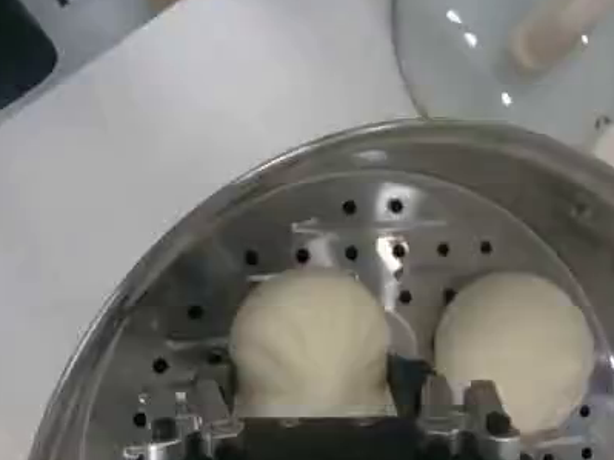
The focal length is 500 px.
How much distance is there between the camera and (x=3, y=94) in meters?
0.757

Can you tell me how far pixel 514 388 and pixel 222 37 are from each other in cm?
31.8

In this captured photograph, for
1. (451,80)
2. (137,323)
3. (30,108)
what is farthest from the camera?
(451,80)

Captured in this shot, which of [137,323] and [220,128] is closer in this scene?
[137,323]

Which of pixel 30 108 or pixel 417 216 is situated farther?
pixel 30 108

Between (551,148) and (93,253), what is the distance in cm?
29.8

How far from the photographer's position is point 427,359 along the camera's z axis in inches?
9.72

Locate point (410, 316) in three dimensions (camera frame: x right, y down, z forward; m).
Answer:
(0.051, 0.043, 0.248)

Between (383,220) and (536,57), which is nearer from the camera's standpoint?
(383,220)

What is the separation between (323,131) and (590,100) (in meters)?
0.249

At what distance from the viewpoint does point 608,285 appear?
0.247m

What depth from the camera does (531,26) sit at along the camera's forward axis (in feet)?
1.312

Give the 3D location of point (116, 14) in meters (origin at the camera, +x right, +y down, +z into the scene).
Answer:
(-0.313, -0.352, 0.822)

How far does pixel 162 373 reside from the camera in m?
0.218

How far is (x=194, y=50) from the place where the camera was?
38.3 centimetres

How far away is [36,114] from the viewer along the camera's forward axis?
35.3 centimetres

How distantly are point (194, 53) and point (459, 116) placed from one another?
0.721 ft

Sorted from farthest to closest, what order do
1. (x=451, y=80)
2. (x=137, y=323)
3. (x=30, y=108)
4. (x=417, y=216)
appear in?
(x=451, y=80), (x=30, y=108), (x=417, y=216), (x=137, y=323)

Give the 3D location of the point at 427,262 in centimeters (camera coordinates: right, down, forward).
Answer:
(5.9, 1.6, 25.1)

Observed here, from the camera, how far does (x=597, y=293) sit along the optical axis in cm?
25.5

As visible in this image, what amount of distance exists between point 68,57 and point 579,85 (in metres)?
0.728

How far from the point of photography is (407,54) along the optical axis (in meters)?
0.421

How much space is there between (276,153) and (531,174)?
0.704 feet
